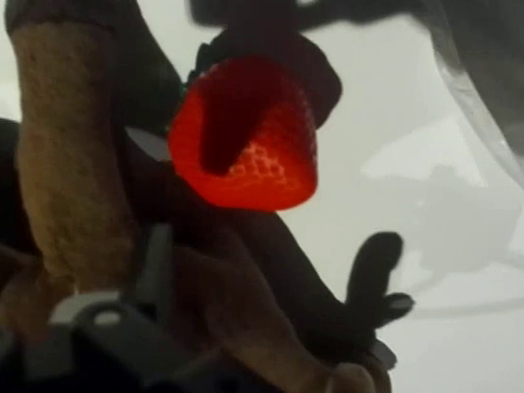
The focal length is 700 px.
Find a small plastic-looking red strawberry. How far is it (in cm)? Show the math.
Location: (258, 140)
Opposite edges: (242, 57), (242, 209)
Size in the image = 209 - 57 = 152 px
Physical size ≈ 4.3 cm
Distance = focal length · physical size / size in the image = 700 · 4.3 / 152 = 19.8 cm
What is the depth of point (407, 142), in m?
0.238
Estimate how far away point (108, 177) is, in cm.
18.3
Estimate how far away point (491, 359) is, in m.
0.318
